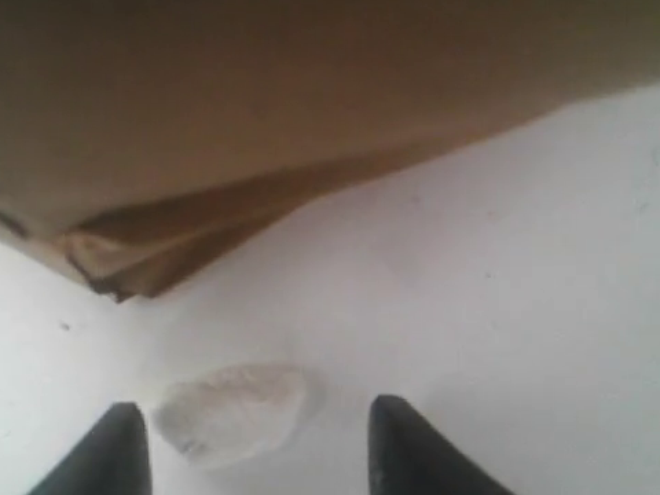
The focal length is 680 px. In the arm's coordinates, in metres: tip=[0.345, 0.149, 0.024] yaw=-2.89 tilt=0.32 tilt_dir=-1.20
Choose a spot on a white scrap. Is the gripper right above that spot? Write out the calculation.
White scrap: pixel (227, 414)
Going straight down, the gripper lands at: (243, 425)
Gap right in the picture ≈ -0.004 m
Gap up in the picture ≈ 0.002 m
Picture right, in the arm's axes = (cos(yaw), sin(yaw)) = (cos(-2.89), sin(-2.89)) = (-0.969, -0.249)
Picture up, in the arm's axes = (-sin(yaw), cos(yaw)) = (0.249, -0.969)
Move = gap right × picture right + gap up × picture up = -0.004 × (-0.969, -0.249) + 0.002 × (0.249, -0.969) = (0.004, -0.001) m
New position = tip + move = (0.345, 0.149) + (0.004, -0.001) = (0.349, 0.148) m
Distance to move = √(0.004² + (-0.001)²) = 0.004 m
Lined up (within 0.02 m)? 0.004 < 0.02, so yes
